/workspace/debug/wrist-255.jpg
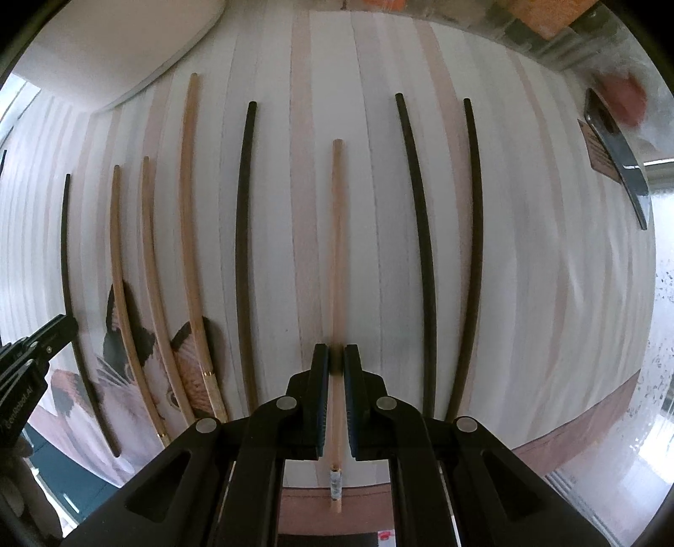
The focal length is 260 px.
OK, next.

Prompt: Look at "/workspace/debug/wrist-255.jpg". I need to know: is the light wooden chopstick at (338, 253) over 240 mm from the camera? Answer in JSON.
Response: {"estimate": false}

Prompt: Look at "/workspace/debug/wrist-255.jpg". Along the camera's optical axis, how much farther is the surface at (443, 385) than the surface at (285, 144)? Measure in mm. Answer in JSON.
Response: {"estimate_mm": 20}

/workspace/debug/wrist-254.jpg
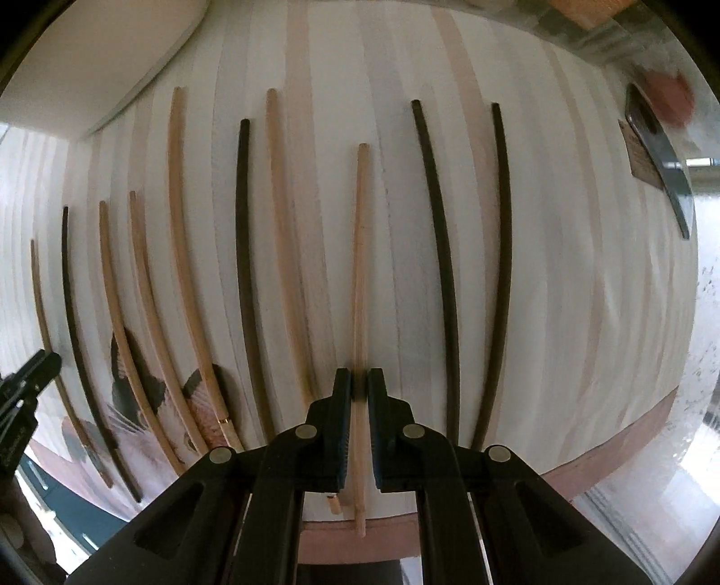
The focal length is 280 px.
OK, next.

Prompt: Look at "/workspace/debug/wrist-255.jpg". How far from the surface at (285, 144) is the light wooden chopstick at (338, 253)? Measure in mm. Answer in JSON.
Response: {"estimate_mm": 62}

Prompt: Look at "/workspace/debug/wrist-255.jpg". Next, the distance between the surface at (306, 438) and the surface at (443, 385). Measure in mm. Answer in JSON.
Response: {"estimate_mm": 103}

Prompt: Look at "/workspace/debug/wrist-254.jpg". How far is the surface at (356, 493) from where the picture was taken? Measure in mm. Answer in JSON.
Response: {"estimate_mm": 130}

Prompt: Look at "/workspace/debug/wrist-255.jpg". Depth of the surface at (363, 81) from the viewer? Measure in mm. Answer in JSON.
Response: {"estimate_mm": 108}

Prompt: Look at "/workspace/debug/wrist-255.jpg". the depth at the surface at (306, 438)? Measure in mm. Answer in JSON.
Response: {"estimate_mm": 62}

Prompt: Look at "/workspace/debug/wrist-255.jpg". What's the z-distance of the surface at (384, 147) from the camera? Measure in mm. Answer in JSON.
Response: {"estimate_mm": 115}

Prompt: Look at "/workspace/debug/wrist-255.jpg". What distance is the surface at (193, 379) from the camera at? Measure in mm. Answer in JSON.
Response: {"estimate_mm": 123}

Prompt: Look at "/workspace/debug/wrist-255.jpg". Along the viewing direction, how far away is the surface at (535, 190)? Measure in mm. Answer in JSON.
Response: {"estimate_mm": 116}

